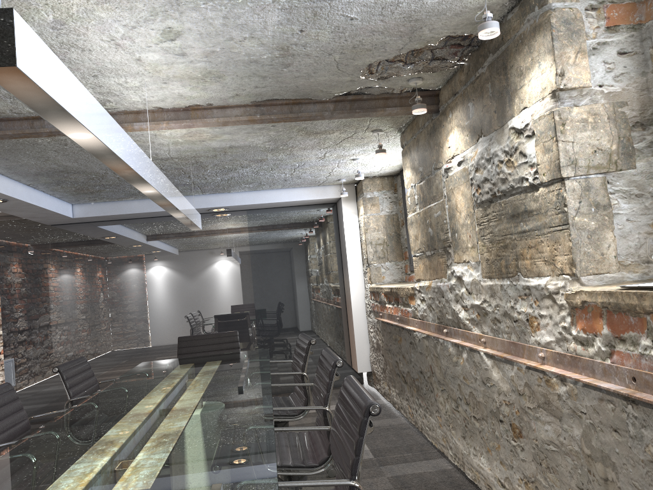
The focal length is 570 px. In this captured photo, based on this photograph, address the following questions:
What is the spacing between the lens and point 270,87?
2802 mm

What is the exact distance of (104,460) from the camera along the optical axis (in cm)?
166

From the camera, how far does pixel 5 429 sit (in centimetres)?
244

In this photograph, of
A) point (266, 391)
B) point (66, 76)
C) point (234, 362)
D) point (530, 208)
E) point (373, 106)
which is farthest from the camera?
point (234, 362)

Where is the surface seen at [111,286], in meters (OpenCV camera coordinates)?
(-2.28, 0.44, 5.98)

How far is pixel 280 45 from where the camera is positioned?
7.62ft

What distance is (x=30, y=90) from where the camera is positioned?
3.88ft

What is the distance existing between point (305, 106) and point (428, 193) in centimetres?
92

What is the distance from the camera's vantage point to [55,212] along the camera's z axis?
5.13 meters

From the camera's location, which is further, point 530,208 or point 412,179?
point 412,179

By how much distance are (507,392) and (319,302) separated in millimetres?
3748

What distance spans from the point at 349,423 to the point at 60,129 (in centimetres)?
114

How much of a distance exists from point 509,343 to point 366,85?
4.77 ft

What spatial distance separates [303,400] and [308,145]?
1.80 meters

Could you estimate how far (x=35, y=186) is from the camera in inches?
182

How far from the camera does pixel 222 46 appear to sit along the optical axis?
2277mm

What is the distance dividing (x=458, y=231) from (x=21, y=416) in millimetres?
2304

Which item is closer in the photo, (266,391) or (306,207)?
(266,391)

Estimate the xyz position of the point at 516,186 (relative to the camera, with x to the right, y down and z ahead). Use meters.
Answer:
(0.75, -0.23, 2.24)

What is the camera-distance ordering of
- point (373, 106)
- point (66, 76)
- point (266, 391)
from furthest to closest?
point (373, 106), point (266, 391), point (66, 76)

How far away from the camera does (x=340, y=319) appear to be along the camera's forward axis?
6194 mm

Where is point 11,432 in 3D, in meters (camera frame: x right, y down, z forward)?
(-1.38, 0.82, 2.48)
